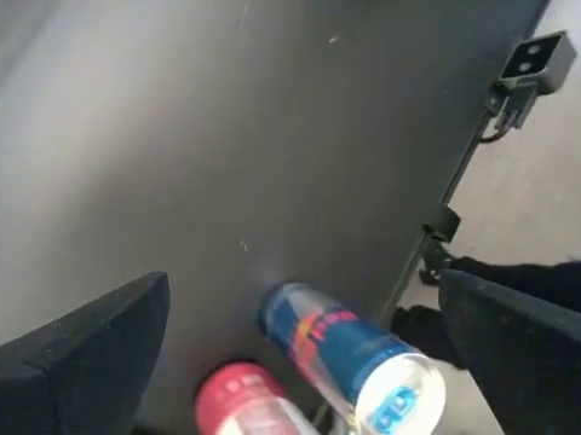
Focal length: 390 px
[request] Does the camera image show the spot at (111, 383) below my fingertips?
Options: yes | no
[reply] yes
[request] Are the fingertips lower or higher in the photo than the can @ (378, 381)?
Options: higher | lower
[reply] higher
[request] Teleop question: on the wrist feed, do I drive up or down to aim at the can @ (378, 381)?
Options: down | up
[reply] down
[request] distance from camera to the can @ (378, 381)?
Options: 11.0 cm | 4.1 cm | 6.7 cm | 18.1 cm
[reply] 18.1 cm
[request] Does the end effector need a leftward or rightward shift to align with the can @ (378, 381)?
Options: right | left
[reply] right
